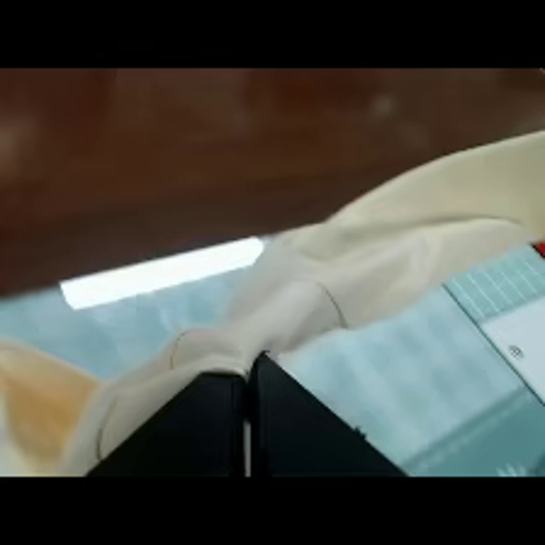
Q: What is the true 3D distance from the surface at 190,251 to the surface at 487,453? (Unit: centimetres) Leave out the unit.
A: 51.0
Q: The surface at 453,456 from the surface at 115,222, distance? (Unit: centimetres) Leave out the unit.
A: 57.4
Q: If you stretched a string from the surface at 110,295 straight to the surface at 392,407, how long would it be? (Unit: centimetres) Leave out the unit.
A: 41.6
